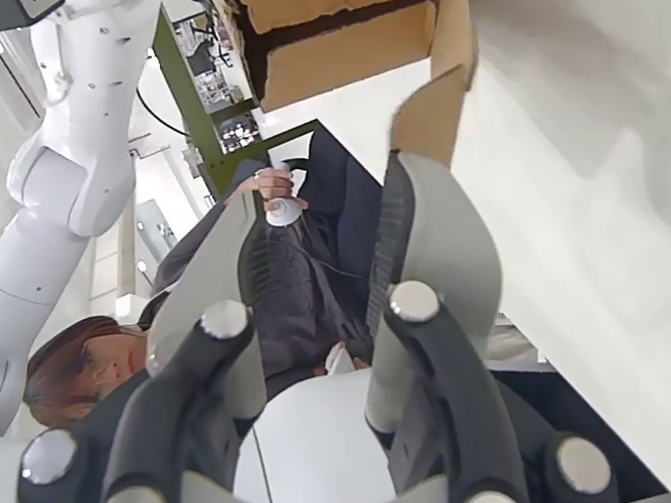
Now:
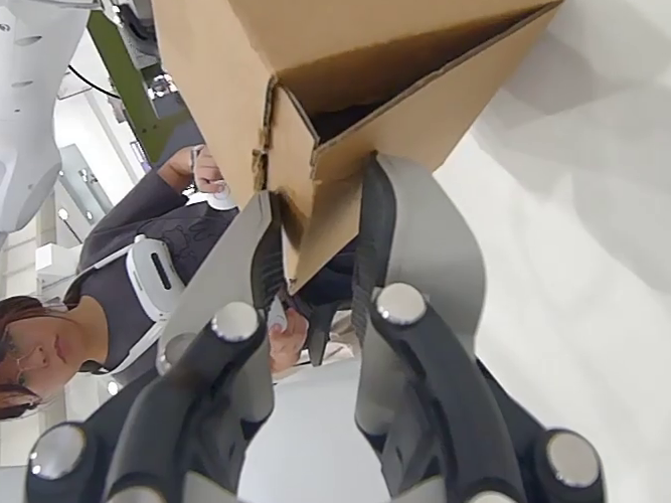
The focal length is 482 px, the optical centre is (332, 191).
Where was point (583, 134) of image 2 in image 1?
[530, 34]
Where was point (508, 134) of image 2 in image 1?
[485, 60]
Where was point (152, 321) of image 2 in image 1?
hidden
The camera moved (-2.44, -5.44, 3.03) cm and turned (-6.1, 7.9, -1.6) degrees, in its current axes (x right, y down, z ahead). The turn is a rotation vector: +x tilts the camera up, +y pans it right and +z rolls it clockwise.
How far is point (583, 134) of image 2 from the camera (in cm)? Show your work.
Same point in image 1: (530, 34)
Lens distortion: too large to triangulate
Estimated depth ≈ 13.6 cm
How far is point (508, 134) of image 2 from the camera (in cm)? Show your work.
Same point in image 1: (485, 60)
Lens distortion: small
Without the rotation = (485, 60) rotated by (6.1, -7.9, 1.6) degrees = (423, 12)
Disparity in y = 12 - 134 = -122 px
Pixels from centre = 12 - 191 = -179 px
Depth = (focal length × move down - pixels from centre × move ahead) / disparity = (482 × (-5.44) - (-179) × 3.03) / (-122) = (-2622.08 - (-542.37)) / (-122) = -2079.71 / (-122) = 17.0 cm
